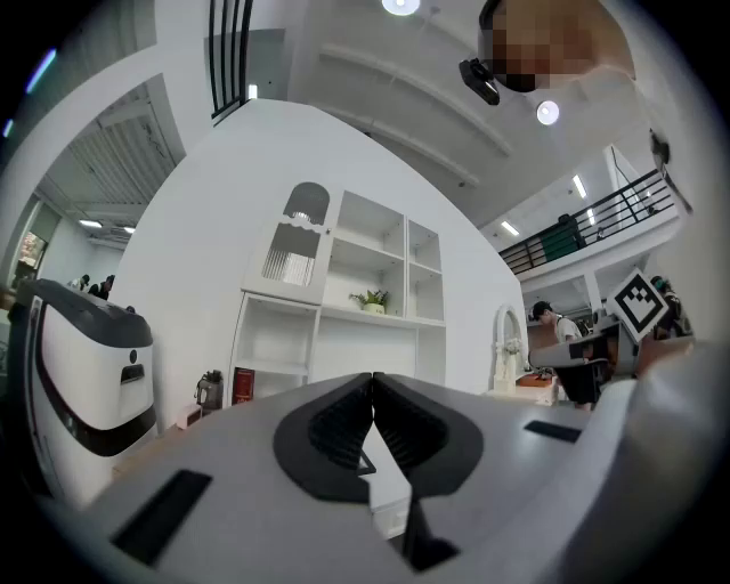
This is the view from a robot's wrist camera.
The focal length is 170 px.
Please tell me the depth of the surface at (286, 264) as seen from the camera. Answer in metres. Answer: around 0.61 m
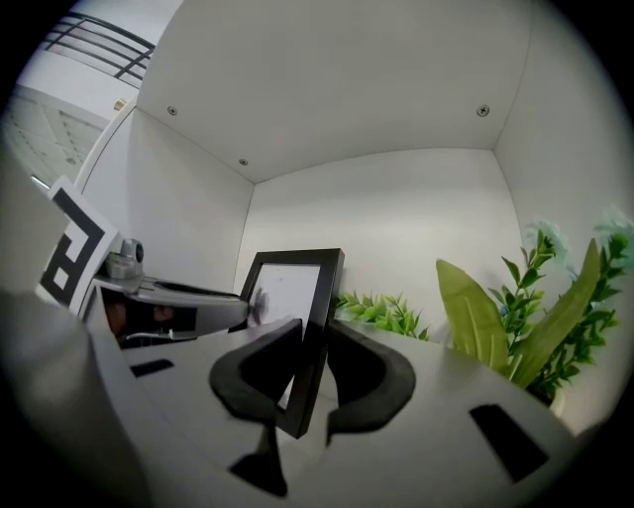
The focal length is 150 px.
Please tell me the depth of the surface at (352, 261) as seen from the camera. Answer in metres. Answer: around 0.15 m
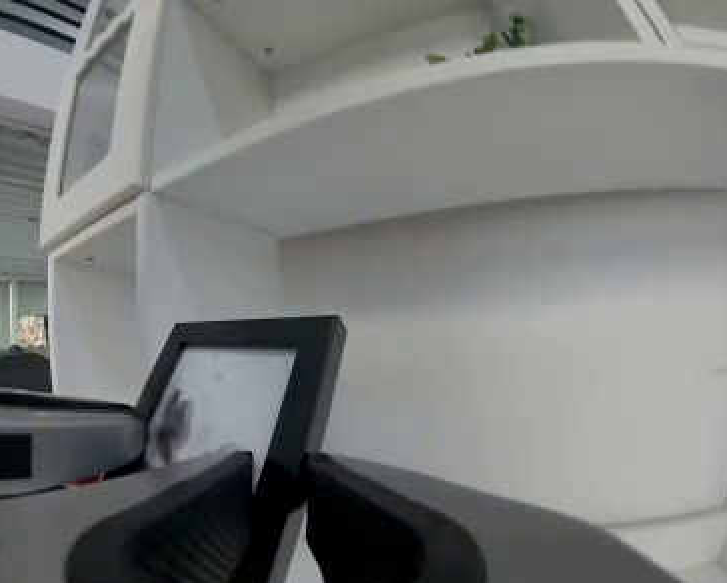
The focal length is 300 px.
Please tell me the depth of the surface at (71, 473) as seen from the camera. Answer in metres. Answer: around 0.07 m
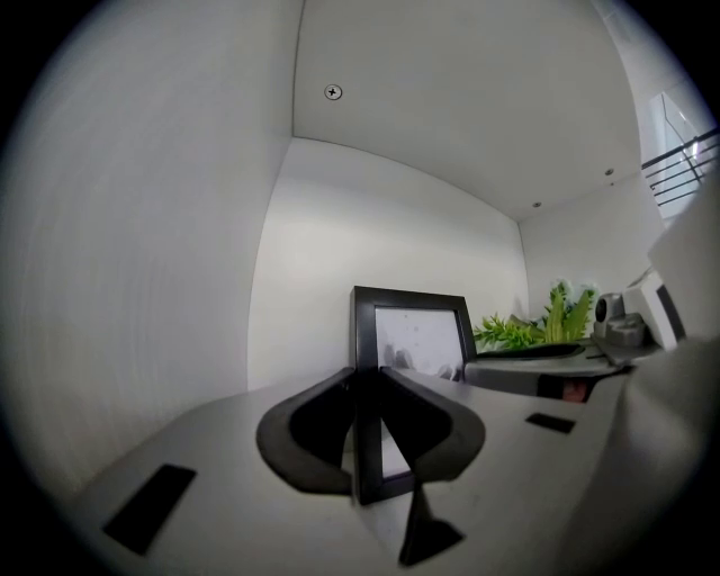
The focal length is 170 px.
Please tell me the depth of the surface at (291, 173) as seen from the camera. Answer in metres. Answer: around 0.13 m
